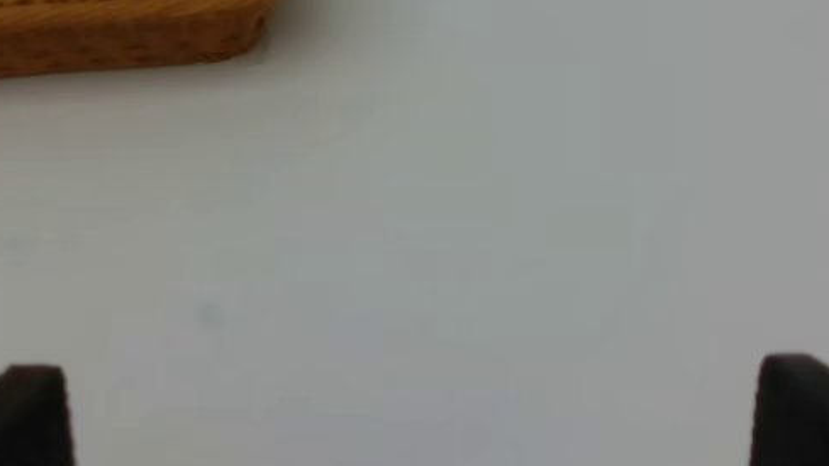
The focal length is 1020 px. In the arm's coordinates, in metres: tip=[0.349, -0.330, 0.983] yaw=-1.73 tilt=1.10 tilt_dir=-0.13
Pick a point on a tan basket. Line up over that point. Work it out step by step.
Tan basket: pixel (63, 27)
Spot straight below the gripper: below the picture
Offset right in the picture ≈ -0.165 m
Offset up in the picture ≈ 0.305 m
Picture right, in the arm's axes = (cos(yaw), sin(yaw)) = (cos(-1.73), sin(-1.73)) = (-0.159, -0.987)
Picture up, in the arm's axes = (-sin(yaw), cos(yaw)) = (0.987, -0.159)
Move = offset right · picture right + offset up · picture up = -0.165 · (-0.159, -0.987) + 0.305 · (0.987, -0.159) = (0.327, 0.114) m
New position = tip + move = (0.349, -0.330) + (0.327, 0.114) = (0.676, -0.216) m
Length of the move = √(0.327² + 0.114²) = 0.346 m
Already lined up (within 0.02 m)? 0.346 ≥ 0.02, so no
